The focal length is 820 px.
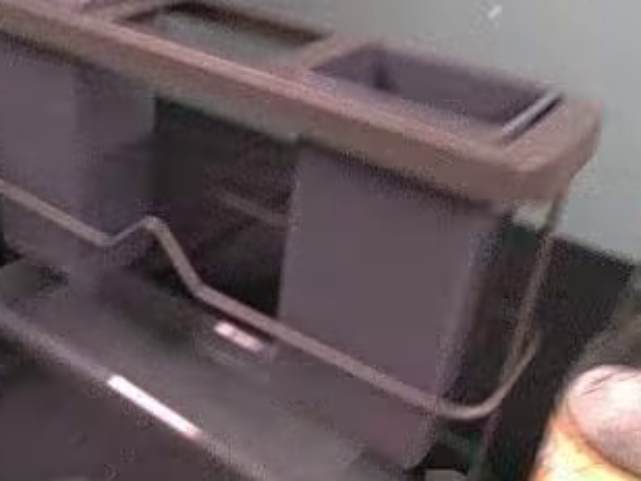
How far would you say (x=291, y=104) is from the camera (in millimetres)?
229

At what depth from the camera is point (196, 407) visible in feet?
1.091

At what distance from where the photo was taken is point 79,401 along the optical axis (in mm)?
333

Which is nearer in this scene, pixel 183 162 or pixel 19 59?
pixel 19 59

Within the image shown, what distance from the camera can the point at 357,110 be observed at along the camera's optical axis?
0.219m

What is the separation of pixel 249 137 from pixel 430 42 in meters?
0.308

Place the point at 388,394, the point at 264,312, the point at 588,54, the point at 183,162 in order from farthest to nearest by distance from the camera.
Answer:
the point at 588,54, the point at 183,162, the point at 264,312, the point at 388,394

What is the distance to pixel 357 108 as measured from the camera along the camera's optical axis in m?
0.220

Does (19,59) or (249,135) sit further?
(249,135)

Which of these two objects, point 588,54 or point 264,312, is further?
point 588,54

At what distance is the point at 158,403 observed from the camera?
0.315 m

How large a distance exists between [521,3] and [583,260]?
34.7cm

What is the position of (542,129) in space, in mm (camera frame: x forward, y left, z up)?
(222, -57, 29)

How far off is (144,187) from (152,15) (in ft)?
0.270

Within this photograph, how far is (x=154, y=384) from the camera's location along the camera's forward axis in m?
0.340

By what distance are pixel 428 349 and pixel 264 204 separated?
0.271 meters

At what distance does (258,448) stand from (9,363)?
0.119 m

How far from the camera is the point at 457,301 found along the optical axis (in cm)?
23.9

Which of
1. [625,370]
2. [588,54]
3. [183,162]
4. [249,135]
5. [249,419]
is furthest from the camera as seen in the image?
[588,54]

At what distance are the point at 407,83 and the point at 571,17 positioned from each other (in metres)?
0.533

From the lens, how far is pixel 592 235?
0.819m

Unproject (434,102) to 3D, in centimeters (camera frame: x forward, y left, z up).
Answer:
(26.3, -3.5, 4.4)

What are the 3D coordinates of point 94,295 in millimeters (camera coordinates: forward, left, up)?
(386, 109, -27)
